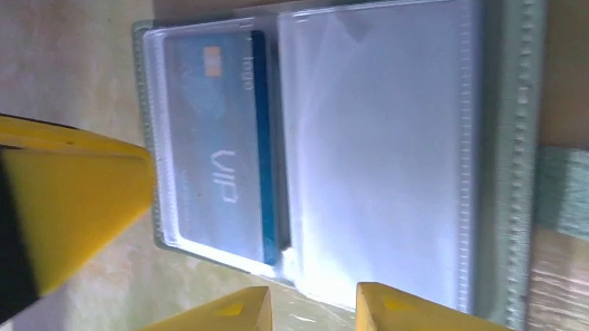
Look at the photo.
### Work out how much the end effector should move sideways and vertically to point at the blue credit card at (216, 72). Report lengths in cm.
Move 3 cm left and 3 cm up to align with the blue credit card at (216, 72).

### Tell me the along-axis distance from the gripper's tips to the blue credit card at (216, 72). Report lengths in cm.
Estimated 9 cm.

